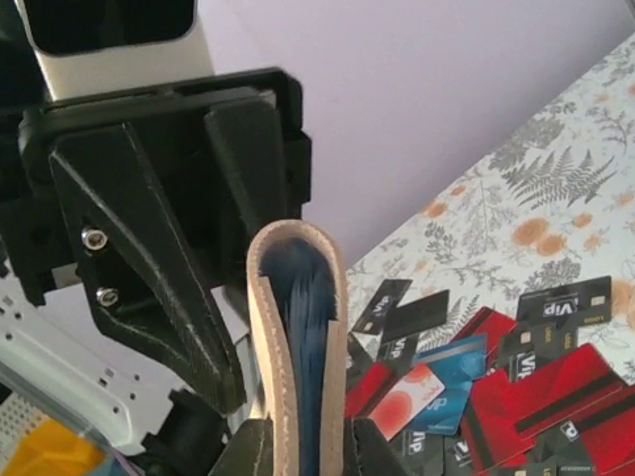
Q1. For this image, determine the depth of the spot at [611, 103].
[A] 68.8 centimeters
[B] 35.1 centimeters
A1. [A]

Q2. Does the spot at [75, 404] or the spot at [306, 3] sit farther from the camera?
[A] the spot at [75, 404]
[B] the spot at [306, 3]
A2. [B]

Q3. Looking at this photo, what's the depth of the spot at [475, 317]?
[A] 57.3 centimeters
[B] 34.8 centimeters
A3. [A]

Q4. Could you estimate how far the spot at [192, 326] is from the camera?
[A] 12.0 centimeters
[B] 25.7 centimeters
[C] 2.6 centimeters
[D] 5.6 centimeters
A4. [A]

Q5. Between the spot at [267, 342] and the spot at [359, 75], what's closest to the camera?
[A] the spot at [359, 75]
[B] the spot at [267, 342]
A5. [B]

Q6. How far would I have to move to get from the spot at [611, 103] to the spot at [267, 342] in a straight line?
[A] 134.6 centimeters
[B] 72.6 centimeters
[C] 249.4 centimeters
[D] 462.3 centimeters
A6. [B]

